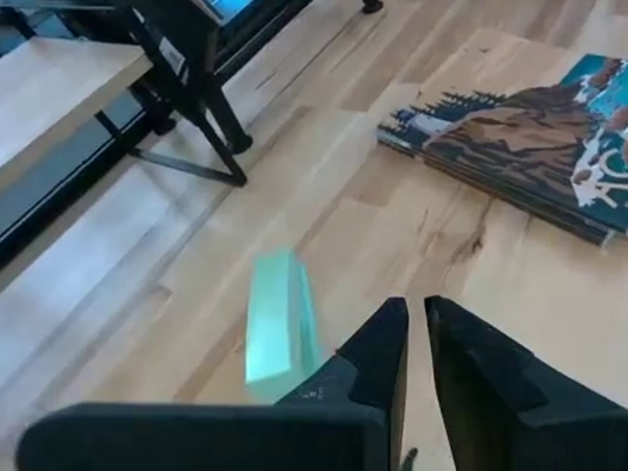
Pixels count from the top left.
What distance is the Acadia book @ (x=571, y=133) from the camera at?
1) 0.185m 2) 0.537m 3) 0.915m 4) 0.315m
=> 4
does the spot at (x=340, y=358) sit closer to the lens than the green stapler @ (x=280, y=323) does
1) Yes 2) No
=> 1
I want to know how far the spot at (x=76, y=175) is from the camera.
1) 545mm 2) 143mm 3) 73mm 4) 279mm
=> 1
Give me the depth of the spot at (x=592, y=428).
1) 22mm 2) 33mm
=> 2
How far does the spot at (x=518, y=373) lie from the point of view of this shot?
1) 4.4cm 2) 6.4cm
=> 2
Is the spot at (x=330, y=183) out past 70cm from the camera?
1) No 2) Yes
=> 1
